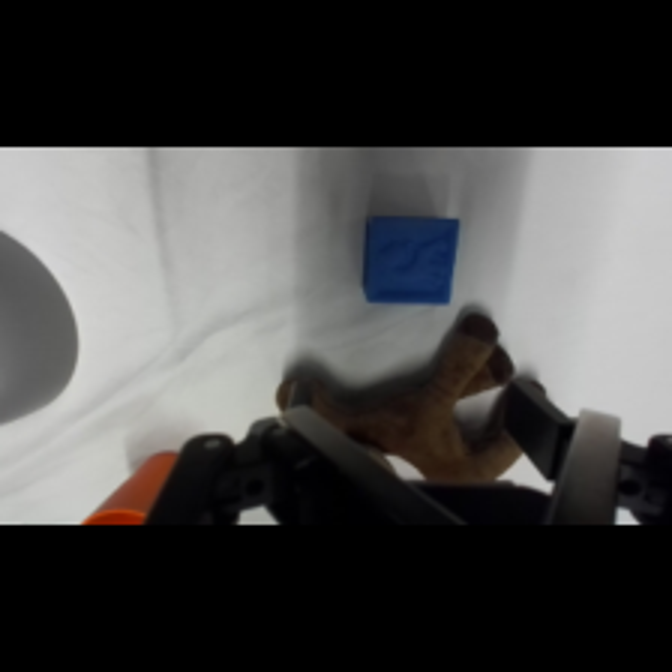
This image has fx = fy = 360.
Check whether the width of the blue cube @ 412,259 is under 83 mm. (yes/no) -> Yes
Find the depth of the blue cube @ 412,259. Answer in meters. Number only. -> 0.241
